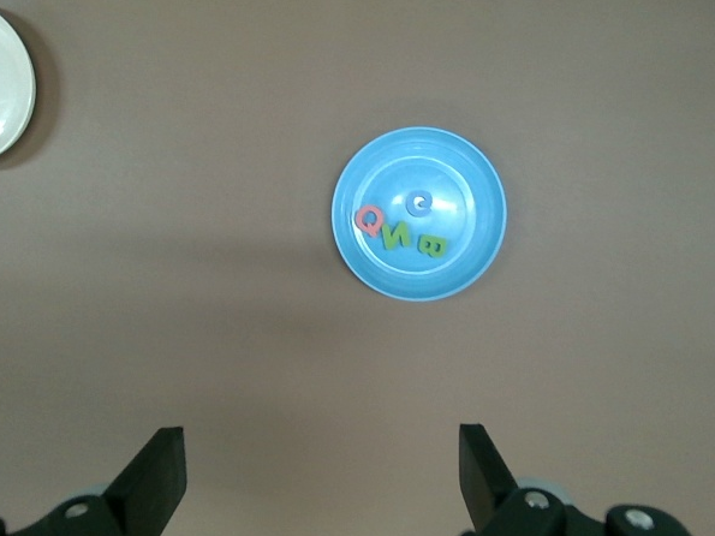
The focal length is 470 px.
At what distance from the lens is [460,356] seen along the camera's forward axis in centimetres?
56.7

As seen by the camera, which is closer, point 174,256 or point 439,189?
point 439,189

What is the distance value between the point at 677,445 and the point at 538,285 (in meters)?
0.257

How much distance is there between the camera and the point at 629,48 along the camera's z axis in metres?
0.517

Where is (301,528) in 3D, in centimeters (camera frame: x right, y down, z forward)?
(-7.4, 34.0, 60.6)

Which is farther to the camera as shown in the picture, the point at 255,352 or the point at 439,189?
the point at 255,352

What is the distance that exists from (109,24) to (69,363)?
0.432 m

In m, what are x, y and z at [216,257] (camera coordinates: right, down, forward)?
(-0.174, -0.013, 0.575)

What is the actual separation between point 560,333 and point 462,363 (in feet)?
0.400

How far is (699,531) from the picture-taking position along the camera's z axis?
569mm

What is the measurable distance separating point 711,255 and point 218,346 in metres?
0.598

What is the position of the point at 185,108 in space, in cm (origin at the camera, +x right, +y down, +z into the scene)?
(-20.8, -19.3, 55.8)

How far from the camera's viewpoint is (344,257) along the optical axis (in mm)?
540

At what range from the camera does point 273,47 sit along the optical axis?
0.543m

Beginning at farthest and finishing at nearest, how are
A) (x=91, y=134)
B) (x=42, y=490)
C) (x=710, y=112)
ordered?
(x=42, y=490) > (x=91, y=134) > (x=710, y=112)

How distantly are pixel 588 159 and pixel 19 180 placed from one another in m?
0.697

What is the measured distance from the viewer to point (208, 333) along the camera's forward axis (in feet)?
1.923

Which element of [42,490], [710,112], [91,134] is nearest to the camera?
[710,112]

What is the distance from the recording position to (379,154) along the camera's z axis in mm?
530

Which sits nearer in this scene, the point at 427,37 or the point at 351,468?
the point at 427,37

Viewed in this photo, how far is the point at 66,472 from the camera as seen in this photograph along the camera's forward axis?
62.2cm

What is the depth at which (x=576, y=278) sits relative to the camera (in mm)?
548

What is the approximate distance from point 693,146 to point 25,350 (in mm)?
861
